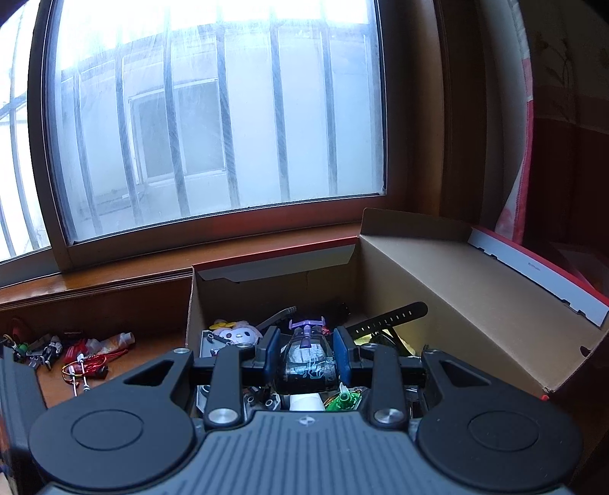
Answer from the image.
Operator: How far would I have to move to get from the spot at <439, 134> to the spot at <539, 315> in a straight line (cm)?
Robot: My estimate is 33.8 cm.
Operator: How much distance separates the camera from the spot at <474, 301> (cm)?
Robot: Its depth is about 25.3 cm.
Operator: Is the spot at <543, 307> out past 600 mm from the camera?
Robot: Nope.
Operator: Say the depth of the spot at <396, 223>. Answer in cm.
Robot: Looks like 42.6 cm.
